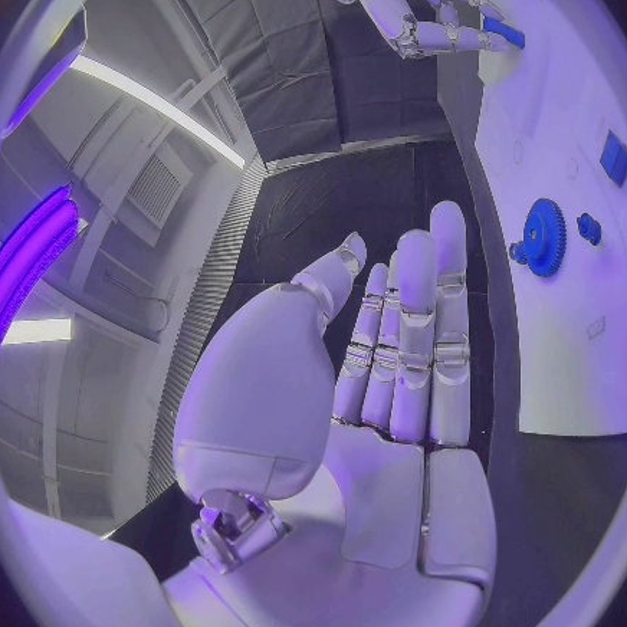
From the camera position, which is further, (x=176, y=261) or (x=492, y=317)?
(x=176, y=261)

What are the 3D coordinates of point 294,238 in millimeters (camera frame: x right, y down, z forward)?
(-104, -322, 1003)

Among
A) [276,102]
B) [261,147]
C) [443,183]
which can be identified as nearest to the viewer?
[443,183]

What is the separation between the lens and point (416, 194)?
2.559ft

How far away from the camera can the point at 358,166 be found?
1.001m

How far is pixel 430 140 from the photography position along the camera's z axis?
86.2 cm

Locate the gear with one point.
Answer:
(544, 236)

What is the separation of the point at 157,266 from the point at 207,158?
1214 mm

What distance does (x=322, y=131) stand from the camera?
104.2 cm

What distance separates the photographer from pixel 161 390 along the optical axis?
1.098 meters

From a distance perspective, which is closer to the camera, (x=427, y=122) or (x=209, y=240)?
(x=427, y=122)

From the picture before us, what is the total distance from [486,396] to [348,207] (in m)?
0.882

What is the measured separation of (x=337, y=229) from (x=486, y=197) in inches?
28.43

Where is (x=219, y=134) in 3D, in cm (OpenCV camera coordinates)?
(-138.0, -205.2, 217.5)

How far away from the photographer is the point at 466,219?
2.105 ft

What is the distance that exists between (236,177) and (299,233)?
46.41 inches

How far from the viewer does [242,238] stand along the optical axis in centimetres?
121.2

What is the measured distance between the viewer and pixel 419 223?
0.731 m
